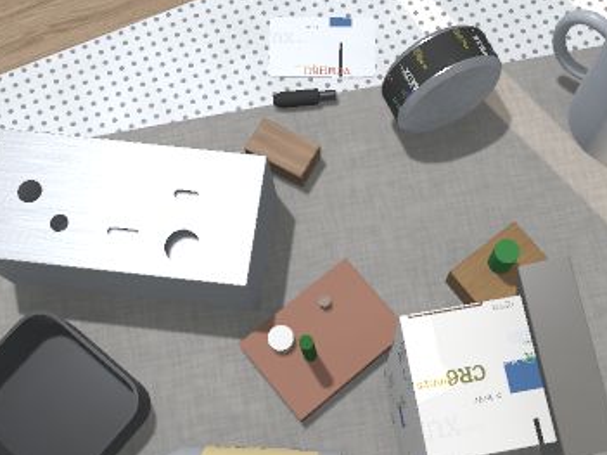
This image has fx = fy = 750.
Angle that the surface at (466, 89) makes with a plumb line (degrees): 0
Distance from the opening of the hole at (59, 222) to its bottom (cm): 1.5
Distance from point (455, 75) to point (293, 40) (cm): 16.2
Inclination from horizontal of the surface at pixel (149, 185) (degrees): 0
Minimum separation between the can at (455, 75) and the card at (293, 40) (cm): 3.3
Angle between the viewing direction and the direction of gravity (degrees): 20
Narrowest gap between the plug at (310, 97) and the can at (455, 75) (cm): 4.2
